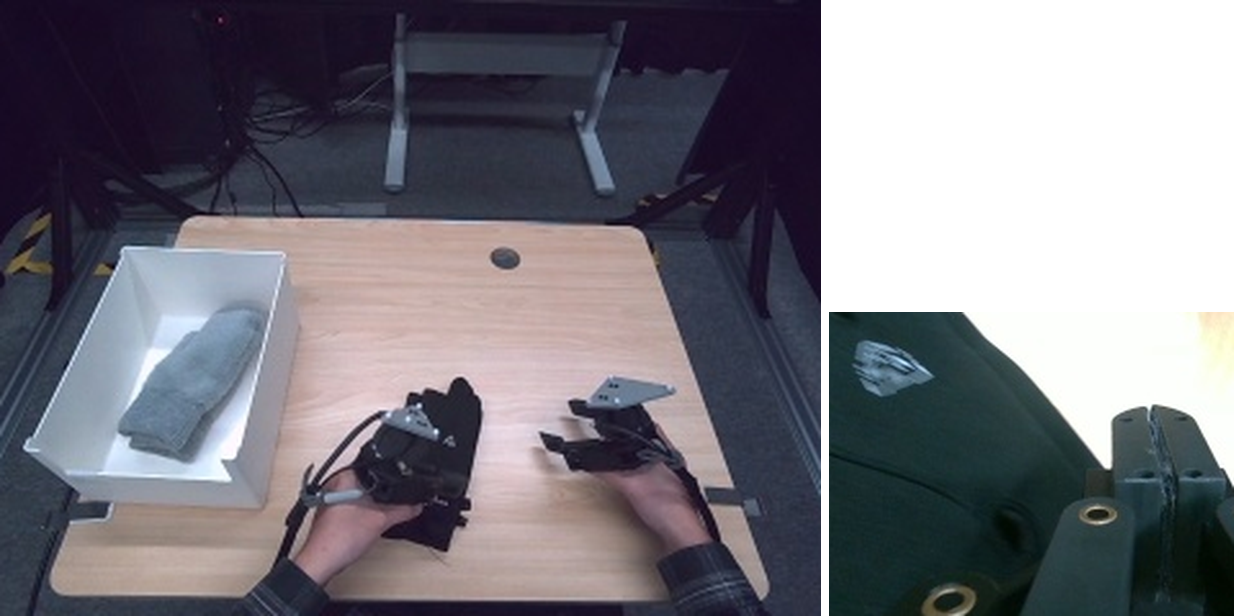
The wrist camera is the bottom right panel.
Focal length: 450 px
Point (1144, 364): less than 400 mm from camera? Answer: Yes
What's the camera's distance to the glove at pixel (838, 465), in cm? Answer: 13.2 cm
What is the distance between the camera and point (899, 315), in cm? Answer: 15.9 cm
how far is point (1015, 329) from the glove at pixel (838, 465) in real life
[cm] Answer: 7.4 cm
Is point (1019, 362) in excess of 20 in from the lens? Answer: No
